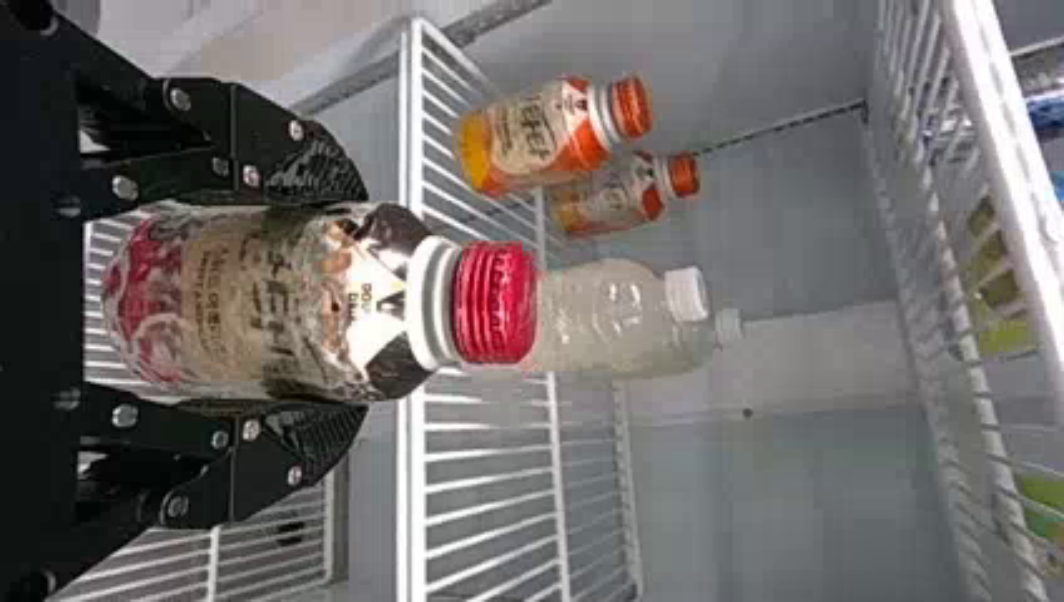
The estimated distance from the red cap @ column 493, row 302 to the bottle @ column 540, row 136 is 21.6 cm.
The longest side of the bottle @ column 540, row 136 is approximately 13.4 cm.
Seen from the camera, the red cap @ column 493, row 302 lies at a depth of 16.2 cm.
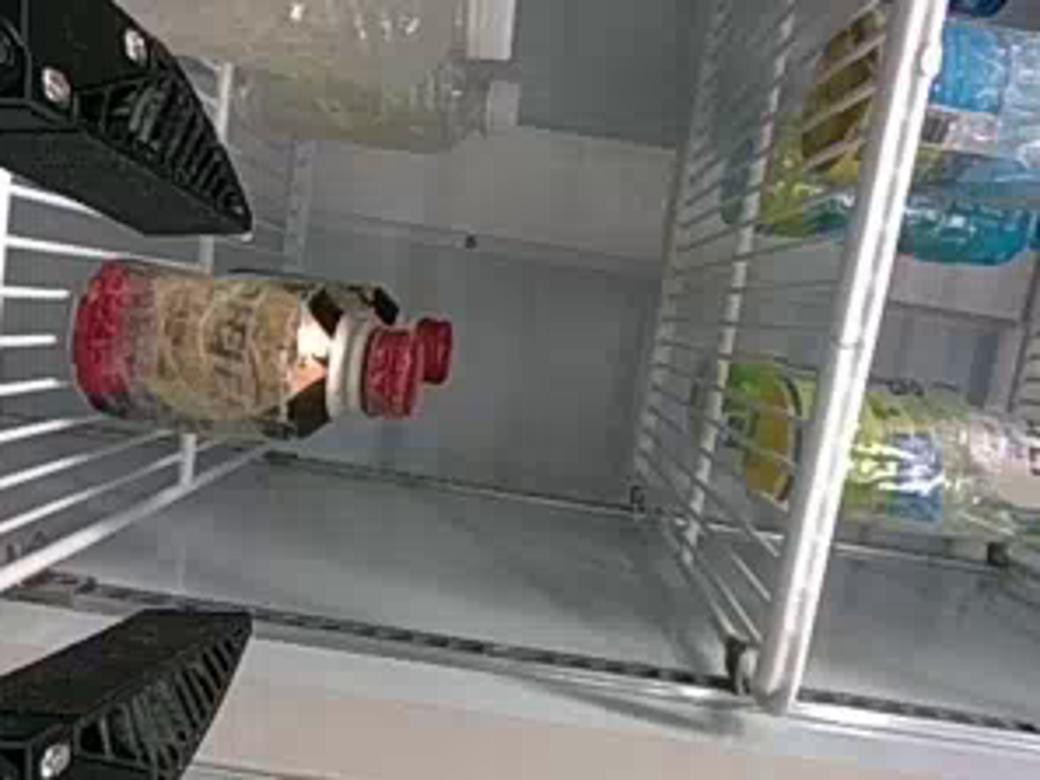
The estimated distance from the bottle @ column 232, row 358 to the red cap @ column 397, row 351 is 6.3 cm.
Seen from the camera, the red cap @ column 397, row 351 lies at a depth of 30.6 cm.
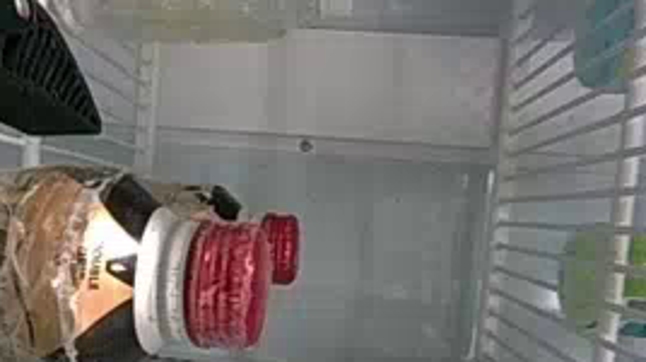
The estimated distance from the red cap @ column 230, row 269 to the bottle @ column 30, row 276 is 5.1 cm.
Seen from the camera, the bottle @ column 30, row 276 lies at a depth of 13.3 cm.
